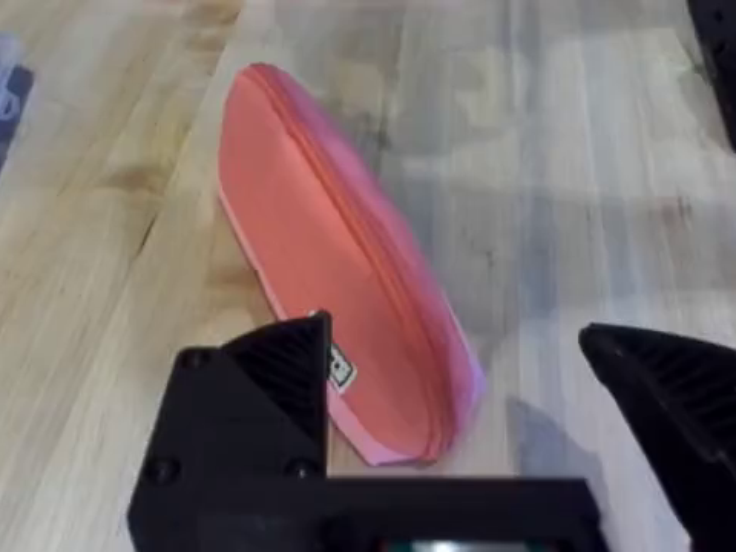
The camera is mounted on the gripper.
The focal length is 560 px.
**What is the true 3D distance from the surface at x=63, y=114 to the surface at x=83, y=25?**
around 10.4 cm

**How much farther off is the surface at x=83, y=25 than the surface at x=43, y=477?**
around 18.2 cm

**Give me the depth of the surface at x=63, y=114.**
around 39.0 cm

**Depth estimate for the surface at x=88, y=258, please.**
around 32.9 cm

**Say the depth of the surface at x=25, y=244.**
around 33.1 cm

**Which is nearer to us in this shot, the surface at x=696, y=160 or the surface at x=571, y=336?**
the surface at x=571, y=336

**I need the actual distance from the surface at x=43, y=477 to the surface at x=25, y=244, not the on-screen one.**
around 14.6 cm

